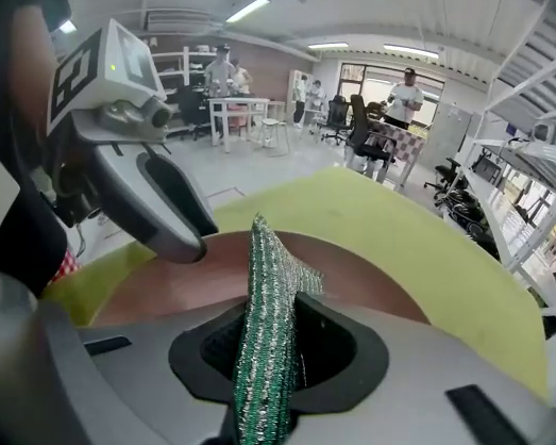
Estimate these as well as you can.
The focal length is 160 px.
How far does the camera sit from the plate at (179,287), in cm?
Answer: approximately 12.0 cm
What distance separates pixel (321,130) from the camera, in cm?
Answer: approximately 406.6 cm
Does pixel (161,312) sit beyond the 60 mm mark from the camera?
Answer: yes
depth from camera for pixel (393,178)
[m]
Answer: approximately 2.246 m
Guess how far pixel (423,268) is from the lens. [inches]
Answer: approximately 6.6 in
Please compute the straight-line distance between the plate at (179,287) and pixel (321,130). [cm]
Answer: approximately 493.5 cm
